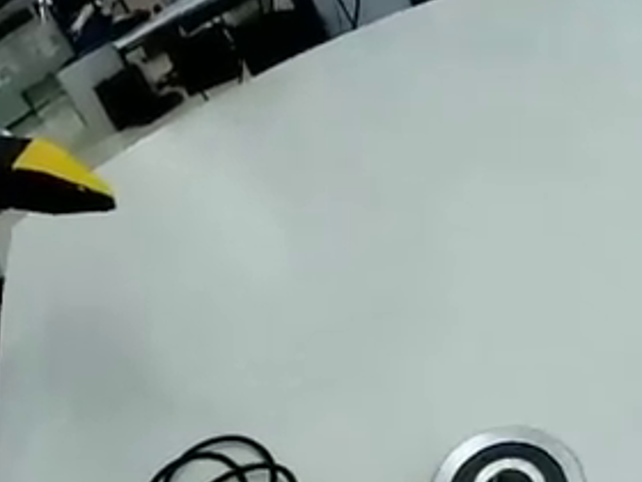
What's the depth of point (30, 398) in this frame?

About 21.2 centimeters.

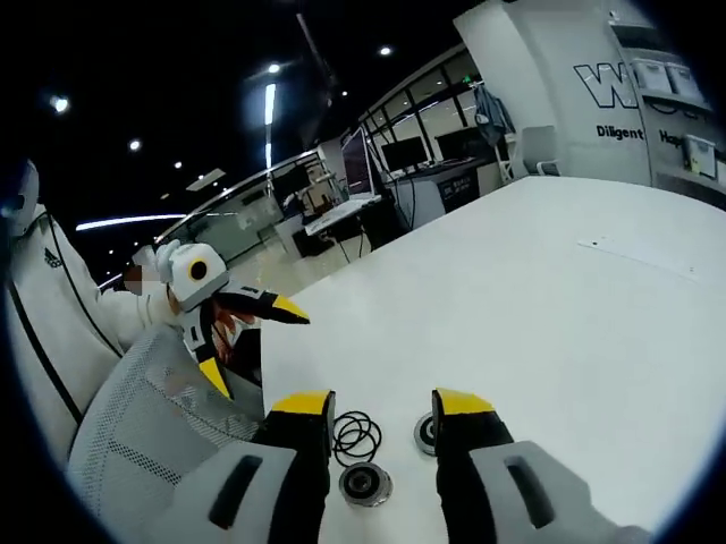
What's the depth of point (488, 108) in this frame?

About 161.5 centimeters.

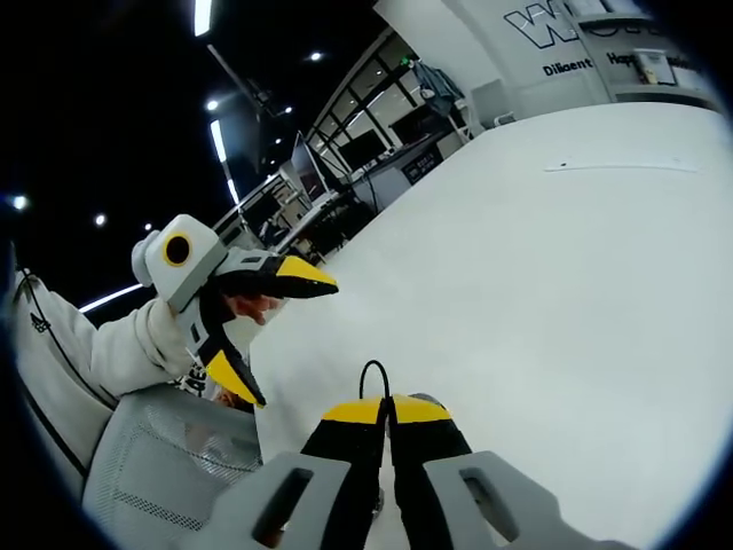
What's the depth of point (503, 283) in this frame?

About 20.1 centimeters.

